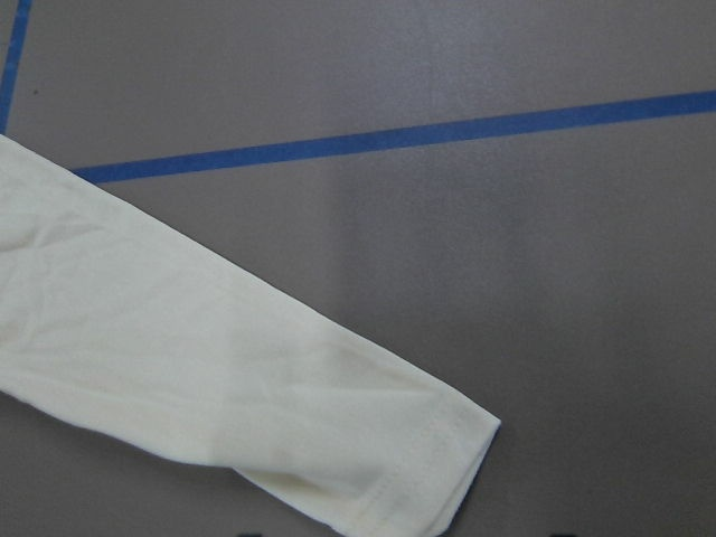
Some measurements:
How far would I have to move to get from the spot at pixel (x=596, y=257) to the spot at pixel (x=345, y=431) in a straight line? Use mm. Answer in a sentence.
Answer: Taking depth into account, the spot at pixel (x=596, y=257) and the spot at pixel (x=345, y=431) are 123 millimetres apart.
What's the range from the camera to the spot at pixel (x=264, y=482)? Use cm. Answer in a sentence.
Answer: The spot at pixel (x=264, y=482) appears at a camera distance of 20.5 centimetres.
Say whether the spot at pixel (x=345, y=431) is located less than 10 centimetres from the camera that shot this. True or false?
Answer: false
